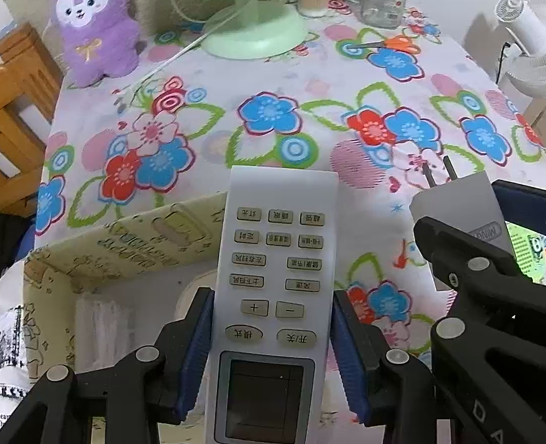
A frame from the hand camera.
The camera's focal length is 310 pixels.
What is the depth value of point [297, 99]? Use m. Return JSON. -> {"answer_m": 0.365}
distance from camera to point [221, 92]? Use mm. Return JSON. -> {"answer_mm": 378}
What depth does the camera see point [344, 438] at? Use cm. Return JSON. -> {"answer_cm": 20.9}
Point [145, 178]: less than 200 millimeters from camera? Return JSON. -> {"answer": false}
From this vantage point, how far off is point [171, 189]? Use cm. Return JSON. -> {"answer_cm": 31.8}
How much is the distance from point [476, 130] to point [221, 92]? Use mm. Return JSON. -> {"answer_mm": 346}
